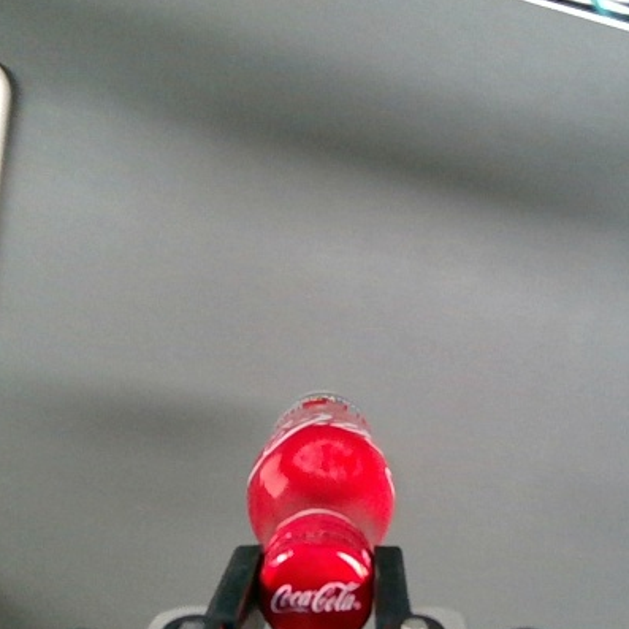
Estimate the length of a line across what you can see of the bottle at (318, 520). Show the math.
True size ~ 4.3 cm
Opposite edges: (251, 520), (390, 520)
Apparent size = 390 - 251 = 139 px
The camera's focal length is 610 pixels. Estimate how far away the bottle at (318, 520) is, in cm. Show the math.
Depth = focal length * true size / apparent size = 610 * 4.3 / 139 = 18.9 cm
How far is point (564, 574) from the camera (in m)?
0.700
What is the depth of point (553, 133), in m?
0.620
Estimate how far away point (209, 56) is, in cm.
59.6
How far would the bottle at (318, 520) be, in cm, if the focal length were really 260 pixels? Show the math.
Depth = focal length * true size / apparent size = 260 * 4.3 / 139 = 8.0 cm
